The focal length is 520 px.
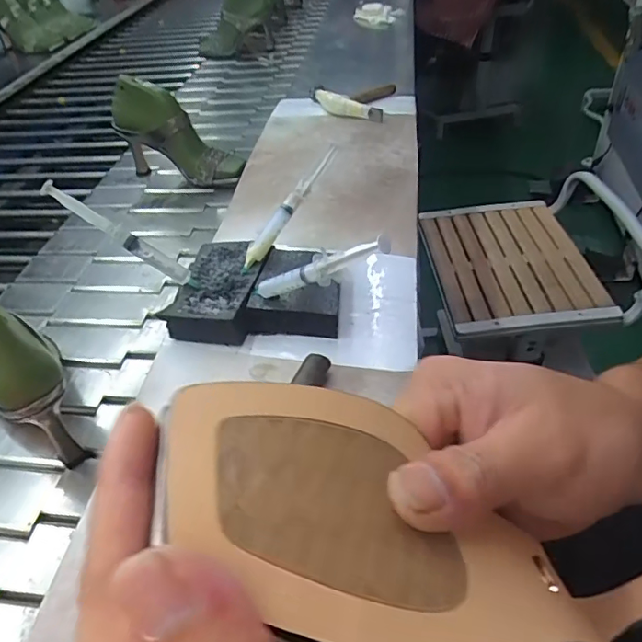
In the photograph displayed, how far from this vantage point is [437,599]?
15.3 centimetres

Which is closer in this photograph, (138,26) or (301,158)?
(301,158)

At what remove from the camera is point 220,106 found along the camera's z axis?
115.6 centimetres

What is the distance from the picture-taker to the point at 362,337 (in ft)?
1.649

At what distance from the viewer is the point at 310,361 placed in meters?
0.456

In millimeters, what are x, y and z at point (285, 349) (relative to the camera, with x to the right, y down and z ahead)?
(-34, 28, 501)

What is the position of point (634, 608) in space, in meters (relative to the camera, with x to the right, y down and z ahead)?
(0.139, 0.128, 0.233)

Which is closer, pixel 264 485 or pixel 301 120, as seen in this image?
pixel 264 485

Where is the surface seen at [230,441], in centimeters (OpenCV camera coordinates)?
(-2.7, 3.6, 15.7)

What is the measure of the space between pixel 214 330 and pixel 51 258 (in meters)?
0.395

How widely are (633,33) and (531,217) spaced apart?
0.821 m

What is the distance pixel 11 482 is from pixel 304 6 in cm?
188.3

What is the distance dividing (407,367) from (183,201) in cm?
53.7

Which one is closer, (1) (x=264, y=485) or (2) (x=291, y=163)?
(1) (x=264, y=485)

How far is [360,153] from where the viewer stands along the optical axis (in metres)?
0.772

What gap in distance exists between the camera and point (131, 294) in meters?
0.675

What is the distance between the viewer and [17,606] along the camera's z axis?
40.0cm

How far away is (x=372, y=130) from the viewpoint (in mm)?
821

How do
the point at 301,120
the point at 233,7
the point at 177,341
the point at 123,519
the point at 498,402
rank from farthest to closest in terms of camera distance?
the point at 233,7, the point at 301,120, the point at 177,341, the point at 498,402, the point at 123,519

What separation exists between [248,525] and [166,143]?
0.823 meters

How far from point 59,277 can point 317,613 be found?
70.0 cm

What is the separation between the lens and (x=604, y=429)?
18.8 cm

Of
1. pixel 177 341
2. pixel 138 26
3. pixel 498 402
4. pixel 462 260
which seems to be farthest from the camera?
pixel 138 26
